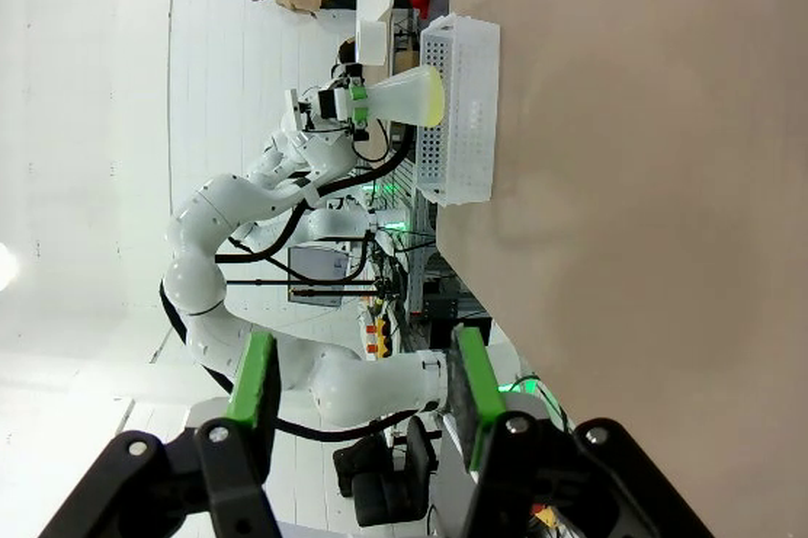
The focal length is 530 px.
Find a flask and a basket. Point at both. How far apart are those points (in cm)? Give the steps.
Flask: at (404, 98), depth: about 82.4 cm
Basket: at (462, 112), depth: about 75.4 cm
Difference across the image: about 8.6 cm
Depth difference = 82.4 - 75.4 = 7.0 cm
Total distance = sqrt(difference across the image^2 + depth difference^2) = sqrt(8.6^2 + 7.0^2) = 11.1 cm
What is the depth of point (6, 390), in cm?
284.7
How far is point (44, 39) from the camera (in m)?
3.54
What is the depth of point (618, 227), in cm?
44.5
